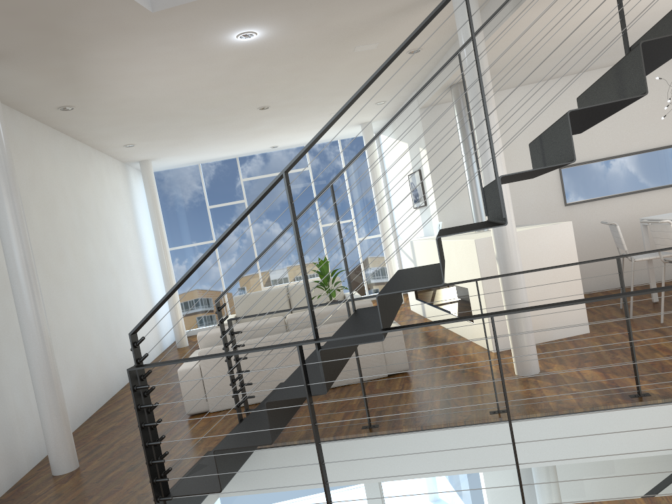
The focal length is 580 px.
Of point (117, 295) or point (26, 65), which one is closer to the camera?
point (26, 65)

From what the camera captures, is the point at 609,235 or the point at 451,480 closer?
the point at 451,480

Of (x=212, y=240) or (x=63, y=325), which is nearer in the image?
(x=63, y=325)

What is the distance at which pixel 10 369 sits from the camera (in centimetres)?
352

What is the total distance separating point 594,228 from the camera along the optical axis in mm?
5927

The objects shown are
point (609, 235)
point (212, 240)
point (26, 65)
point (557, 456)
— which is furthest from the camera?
point (212, 240)

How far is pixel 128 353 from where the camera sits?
5914mm

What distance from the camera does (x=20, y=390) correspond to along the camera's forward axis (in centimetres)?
359

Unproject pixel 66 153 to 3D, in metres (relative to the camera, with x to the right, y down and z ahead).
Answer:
(-2.42, -1.02, 5.22)

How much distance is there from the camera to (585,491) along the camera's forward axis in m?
3.76

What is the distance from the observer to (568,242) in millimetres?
4291

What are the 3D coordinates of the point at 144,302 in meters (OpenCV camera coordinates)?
(-2.28, 0.42, 6.90)

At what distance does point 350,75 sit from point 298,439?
326 centimetres

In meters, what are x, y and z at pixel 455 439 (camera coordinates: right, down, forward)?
(0.62, 0.89, 3.01)

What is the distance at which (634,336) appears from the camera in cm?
401

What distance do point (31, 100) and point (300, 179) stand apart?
15.3ft

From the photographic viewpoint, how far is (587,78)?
5809 mm

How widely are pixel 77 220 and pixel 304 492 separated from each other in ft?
17.6

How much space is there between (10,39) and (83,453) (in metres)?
2.46

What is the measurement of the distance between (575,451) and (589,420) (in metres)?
0.17

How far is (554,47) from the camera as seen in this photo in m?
4.60

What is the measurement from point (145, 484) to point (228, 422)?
85 cm

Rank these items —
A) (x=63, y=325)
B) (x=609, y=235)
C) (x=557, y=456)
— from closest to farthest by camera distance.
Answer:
(x=557, y=456) → (x=63, y=325) → (x=609, y=235)
